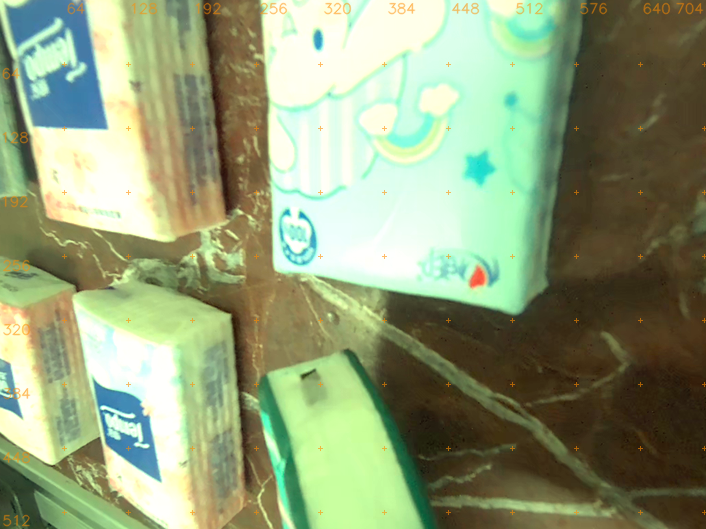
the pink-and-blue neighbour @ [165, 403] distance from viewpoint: 136mm.
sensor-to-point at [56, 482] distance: 280mm.
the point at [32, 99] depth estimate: 125mm.
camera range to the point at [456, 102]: 71mm.
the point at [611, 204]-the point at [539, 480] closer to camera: The point at [611, 204].
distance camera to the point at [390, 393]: 126mm.
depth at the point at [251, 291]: 145mm.
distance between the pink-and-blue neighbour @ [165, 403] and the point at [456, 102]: 114mm.
